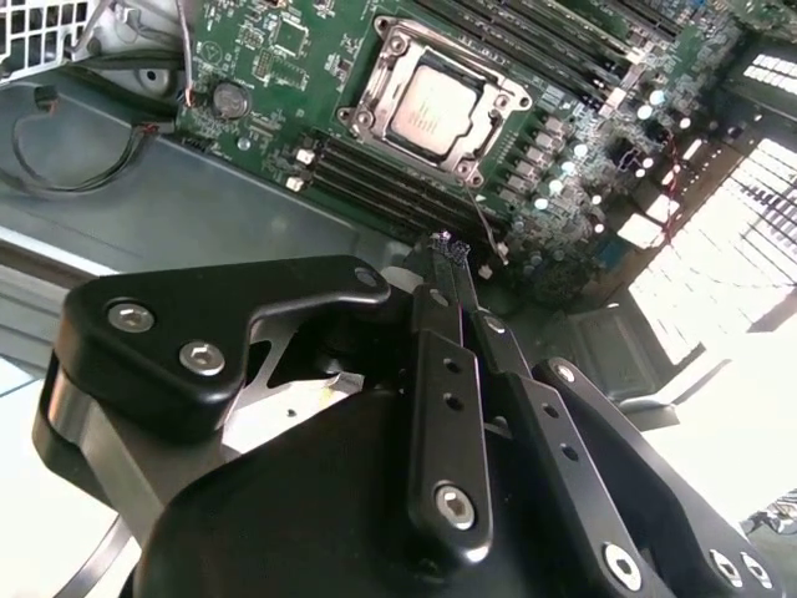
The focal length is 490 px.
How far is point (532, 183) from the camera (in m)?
0.32
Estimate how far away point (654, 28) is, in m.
0.26
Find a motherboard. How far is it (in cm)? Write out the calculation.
Pixel: (482, 121)
Edge pixels: (202, 144), (674, 144)
Size in the image = 674 − 202 = 472 px
Physical size ≈ 29.6 cm
Depth = focal length × physical size / size in the image = 490 × 29.6 / 472 = 30.7 cm
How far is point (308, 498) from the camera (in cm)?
6.5
